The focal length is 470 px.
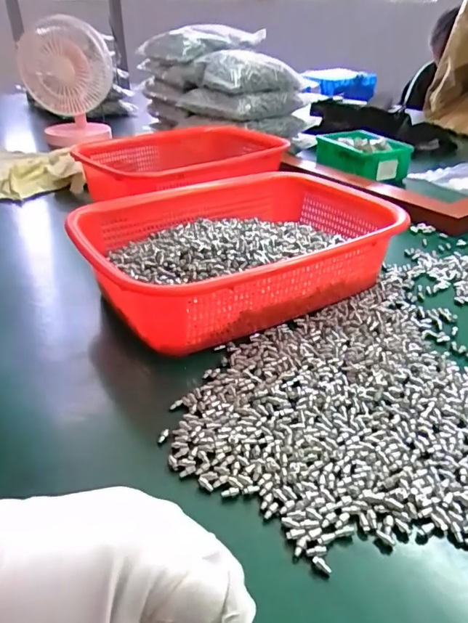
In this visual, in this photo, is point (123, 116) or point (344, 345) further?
point (123, 116)

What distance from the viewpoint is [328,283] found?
411 mm

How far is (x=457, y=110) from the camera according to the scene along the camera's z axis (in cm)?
106.9

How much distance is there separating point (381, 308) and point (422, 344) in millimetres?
56

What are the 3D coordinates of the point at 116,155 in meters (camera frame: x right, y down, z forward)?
(-0.177, -0.235, 0.715)

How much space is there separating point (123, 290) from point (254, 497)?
162mm

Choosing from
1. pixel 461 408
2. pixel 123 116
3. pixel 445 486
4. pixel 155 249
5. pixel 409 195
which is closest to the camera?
pixel 445 486

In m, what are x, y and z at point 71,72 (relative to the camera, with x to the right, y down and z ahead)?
(-0.327, -0.483, 0.954)

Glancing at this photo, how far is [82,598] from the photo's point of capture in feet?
0.523

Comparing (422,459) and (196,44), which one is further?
(196,44)

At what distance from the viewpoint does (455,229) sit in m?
0.580

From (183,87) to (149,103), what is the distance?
0.198m

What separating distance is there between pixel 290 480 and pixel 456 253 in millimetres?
370

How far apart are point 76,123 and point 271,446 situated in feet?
3.261

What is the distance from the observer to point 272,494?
0.258m

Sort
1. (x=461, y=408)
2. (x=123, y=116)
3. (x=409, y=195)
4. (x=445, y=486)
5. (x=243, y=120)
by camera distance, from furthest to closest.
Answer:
(x=123, y=116)
(x=243, y=120)
(x=409, y=195)
(x=461, y=408)
(x=445, y=486)

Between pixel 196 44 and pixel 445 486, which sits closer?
pixel 445 486

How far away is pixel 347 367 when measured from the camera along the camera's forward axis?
0.354 m

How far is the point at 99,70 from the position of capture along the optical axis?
1.021 m

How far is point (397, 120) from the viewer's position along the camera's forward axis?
1.001 m

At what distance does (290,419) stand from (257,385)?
0.036 metres

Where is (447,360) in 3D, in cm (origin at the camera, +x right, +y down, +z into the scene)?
(16.3, 3.8, 36.3)

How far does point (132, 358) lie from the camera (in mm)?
419
